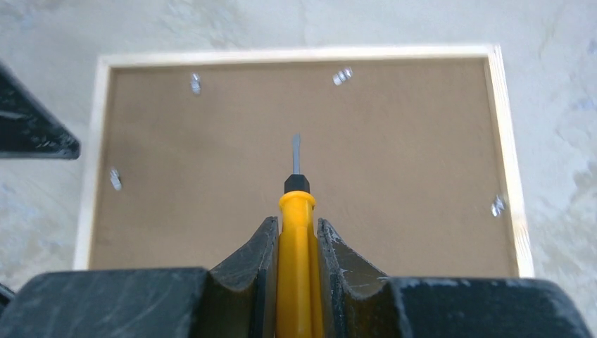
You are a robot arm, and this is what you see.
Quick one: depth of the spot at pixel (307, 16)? Roughly 35.0 cm from the viewpoint.
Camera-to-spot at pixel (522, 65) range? It's about 33.6 cm away.
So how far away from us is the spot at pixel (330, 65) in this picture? I'd say 33.1 cm.
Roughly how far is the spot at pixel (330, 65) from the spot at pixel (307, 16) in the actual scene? Close to 7.1 cm.
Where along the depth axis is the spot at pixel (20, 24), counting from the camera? Around 36.4 cm.
